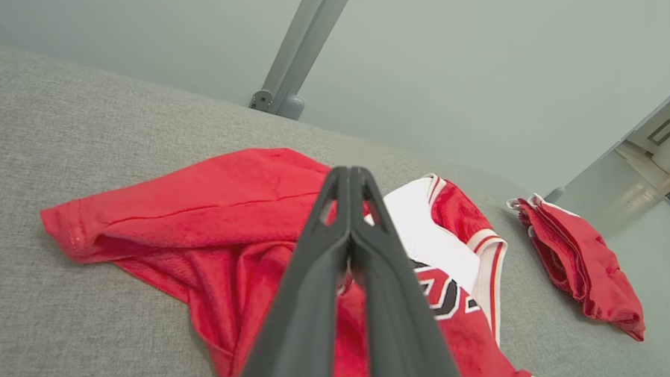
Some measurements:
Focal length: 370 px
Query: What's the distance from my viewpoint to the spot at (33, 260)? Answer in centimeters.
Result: Around 17.5 cm.
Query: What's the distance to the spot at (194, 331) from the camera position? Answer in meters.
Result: Roughly 0.190 m.
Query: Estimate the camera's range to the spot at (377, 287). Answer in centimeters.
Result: About 7.3 cm from the camera.
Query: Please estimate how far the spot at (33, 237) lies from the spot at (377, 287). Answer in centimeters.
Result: ~19.5 cm
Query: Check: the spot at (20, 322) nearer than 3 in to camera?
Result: no
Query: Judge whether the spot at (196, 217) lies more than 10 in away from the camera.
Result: no
